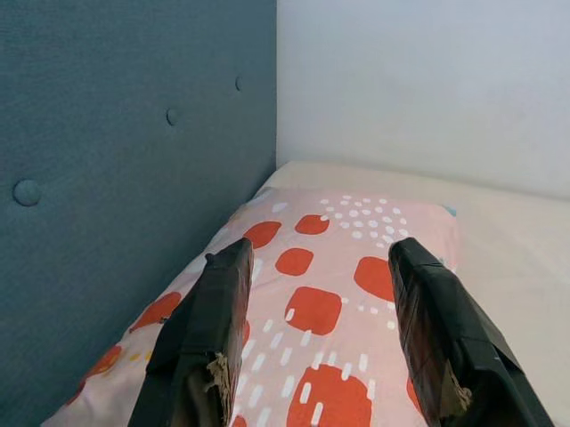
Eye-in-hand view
(1) Camera distance of the spot at pixel (180, 337)?
Solution: ~0.067m.
(2) I'd like the distance from the camera to the spot at pixel (361, 200).
Solution: ~0.515m.
(3) Tell me which of the spot at pixel (146, 52) and the spot at pixel (65, 108) sits nearer to the lens.
Solution: The spot at pixel (65, 108).
